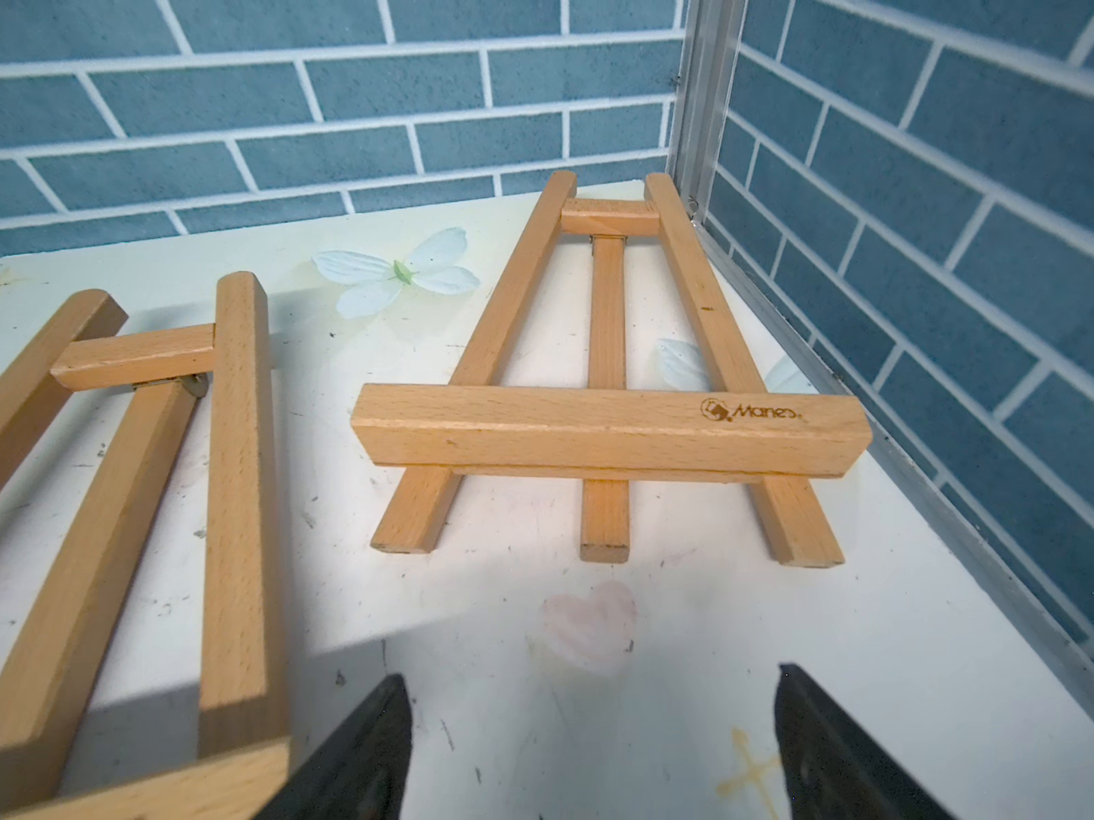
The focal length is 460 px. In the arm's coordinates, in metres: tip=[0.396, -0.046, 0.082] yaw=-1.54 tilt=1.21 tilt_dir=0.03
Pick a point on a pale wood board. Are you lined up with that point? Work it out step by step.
Pale wood board: at (125, 482)
Where the gripper would land if it went straight down: (581, 757)
Gap right in the picture ≈ -0.191 m
Gap up in the picture ≈ 0.083 m
Picture right, in the arm's axes = (cos(yaw), sin(yaw)) = (cos(-1.54), sin(-1.54)) = (0.031, -1.000)
Picture up, in the arm's axes = (-sin(yaw), cos(yaw)) = (1.000, 0.031)
Move = gap right × picture right + gap up × picture up = -0.191 × (0.031, -1.000) + 0.083 × (1.000, 0.031) = (0.077, 0.194) m
New position = tip + move = (0.396, -0.046) + (0.077, 0.194) = (0.473, 0.148) m
Distance to move = √(0.077² + 0.194²) = 0.209 m
Lined up (within 0.02 m)? 0.209 ≥ 0.02, so no
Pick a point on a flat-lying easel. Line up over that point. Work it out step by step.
Flat-lying easel: at (604, 436)
Where the gripper would land if it went straight down: (581, 757)
Gap right in the picture ≈ 0.008 m
Gap up in the picture ≈ 0.088 m
Picture right, in the arm's axes = (cos(yaw), sin(yaw)) = (cos(-1.54), sin(-1.54)) = (0.031, -1.000)
Picture up, in the arm's axes = (-sin(yaw), cos(yaw)) = (1.000, 0.031)
Move = gap right × picture right + gap up × picture up = 0.008 × (0.031, -1.000) + 0.088 × (1.000, 0.031) = (0.088, -0.005) m
New position = tip + move = (0.396, -0.046) + (0.088, -0.005) = (0.484, -0.051) m
Distance to move = √(0.088² + (-0.005)²) = 0.088 m
Lined up before moving (within 0.02 m)? 0.088 ≥ 0.02, so no
